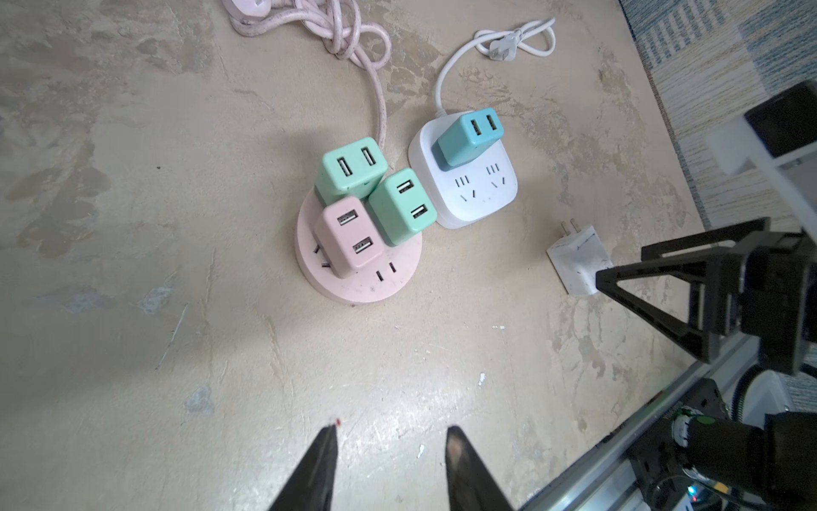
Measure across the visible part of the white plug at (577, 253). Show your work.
Actual span ≈ 8.2 cm
Edge pixels: (562, 226), (597, 290)
Span in pixels = √((597 - 562)² + (290 - 226)²) = 73 px
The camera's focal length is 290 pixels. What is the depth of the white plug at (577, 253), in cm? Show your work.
Depth = focal length × actual span / span in pixels = 290 × 8.2 / 73 = 32.6 cm
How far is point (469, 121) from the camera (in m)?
0.221
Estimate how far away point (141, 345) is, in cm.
18.3
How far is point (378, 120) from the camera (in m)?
0.282
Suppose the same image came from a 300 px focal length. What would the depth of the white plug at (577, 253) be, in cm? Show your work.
Depth = focal length × actual span / span in pixels = 300 × 8.2 / 73 = 33.7 cm
